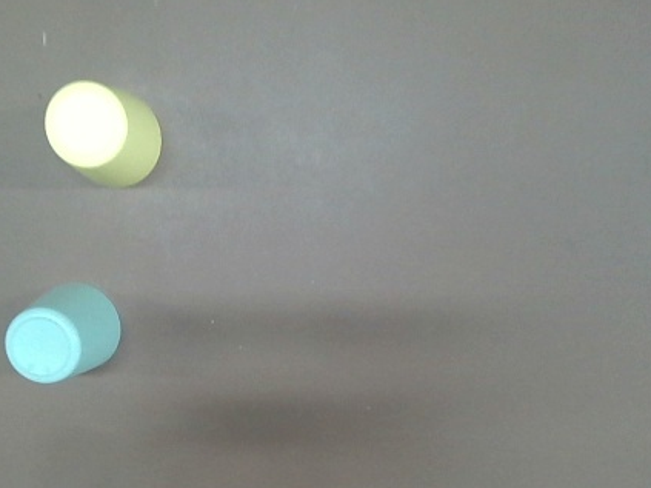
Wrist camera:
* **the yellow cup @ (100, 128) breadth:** 6.2 centimeters
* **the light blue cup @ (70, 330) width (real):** 6.3 centimeters
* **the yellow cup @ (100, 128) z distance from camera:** 40.0 centimeters
